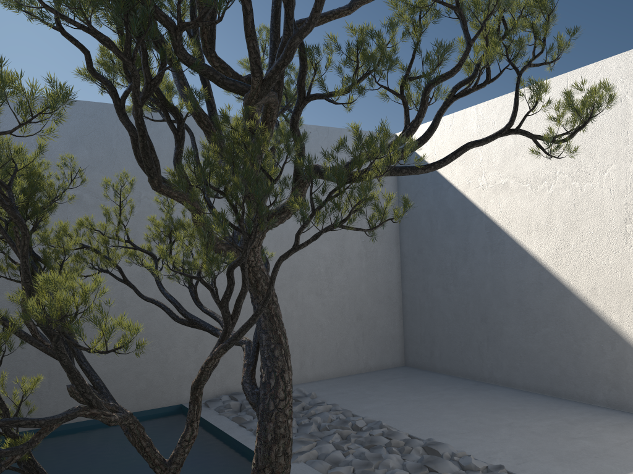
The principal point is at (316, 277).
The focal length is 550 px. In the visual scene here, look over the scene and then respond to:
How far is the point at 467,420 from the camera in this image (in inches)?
166

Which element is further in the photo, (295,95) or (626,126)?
(626,126)

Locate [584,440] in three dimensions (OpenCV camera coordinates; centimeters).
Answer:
(179, 110, 365)

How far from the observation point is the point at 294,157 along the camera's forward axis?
5.71ft

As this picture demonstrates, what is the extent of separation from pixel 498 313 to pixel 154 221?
3.64 metres

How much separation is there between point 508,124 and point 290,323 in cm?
410

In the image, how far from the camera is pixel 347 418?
170 inches

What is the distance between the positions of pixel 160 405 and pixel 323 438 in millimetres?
1869

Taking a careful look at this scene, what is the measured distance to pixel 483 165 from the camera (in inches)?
210

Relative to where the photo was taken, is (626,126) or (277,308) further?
(626,126)

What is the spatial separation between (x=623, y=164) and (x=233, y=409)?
376 centimetres

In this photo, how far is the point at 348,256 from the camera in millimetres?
6106

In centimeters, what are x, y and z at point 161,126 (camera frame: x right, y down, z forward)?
(-143, -138, 504)

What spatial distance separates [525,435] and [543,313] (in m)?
1.42

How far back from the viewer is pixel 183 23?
4.64ft

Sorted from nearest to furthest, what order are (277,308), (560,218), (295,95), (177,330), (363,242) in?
(277,308)
(295,95)
(560,218)
(177,330)
(363,242)

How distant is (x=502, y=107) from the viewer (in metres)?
5.11

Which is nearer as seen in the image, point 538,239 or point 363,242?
point 538,239

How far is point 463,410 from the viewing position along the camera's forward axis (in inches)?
177

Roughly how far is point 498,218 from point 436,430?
7.37 feet

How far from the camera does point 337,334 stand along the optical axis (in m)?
6.02

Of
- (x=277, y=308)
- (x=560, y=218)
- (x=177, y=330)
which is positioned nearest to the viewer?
(x=277, y=308)

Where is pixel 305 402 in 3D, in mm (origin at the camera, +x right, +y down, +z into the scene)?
(-103, 1142, 4943)
